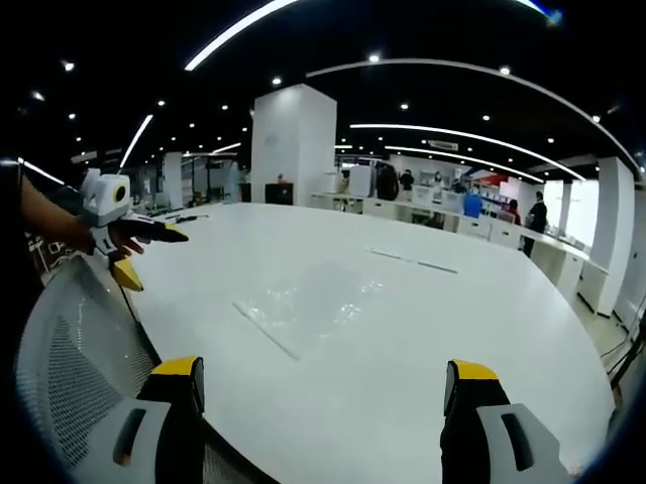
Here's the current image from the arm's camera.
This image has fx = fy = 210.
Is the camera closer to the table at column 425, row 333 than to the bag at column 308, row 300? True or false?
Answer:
True
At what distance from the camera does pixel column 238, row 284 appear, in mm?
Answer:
404 mm
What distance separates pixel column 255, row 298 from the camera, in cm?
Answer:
36.1 cm
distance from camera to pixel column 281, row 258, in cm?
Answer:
54.9 cm
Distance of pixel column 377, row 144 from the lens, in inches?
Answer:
200.4 in
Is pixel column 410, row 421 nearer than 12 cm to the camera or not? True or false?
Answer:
False
